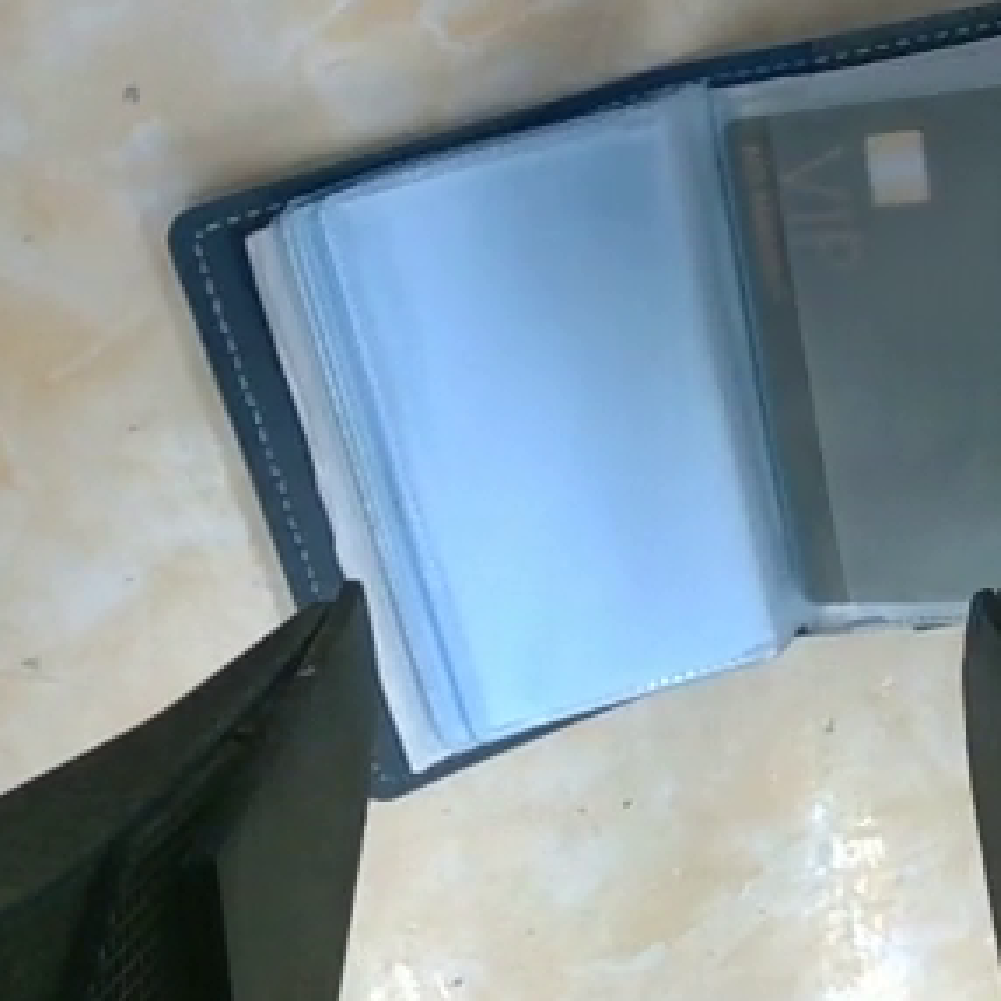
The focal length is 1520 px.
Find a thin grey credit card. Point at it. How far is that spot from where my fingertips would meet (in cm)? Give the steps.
Where the fingertips would meet: pixel (668, 631), depth: about 14.9 cm
Thin grey credit card: pixel (908, 197), depth: about 23.4 cm
Ahead = object depth - fingertip depth = 23.4 - 14.9 = 8.5 cm
Right of the fingertips: about 3.7 cm
Down from the fingertips: about -5.6 cm
Total distance = sqrt(ahead^2 + right^2 + down^2) = sqrt(8.5^2 + 3.7^2 + (-5.6)^2) = 10.8 cm
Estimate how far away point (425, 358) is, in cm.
22.7
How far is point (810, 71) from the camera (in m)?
0.232
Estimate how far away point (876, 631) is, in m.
0.284
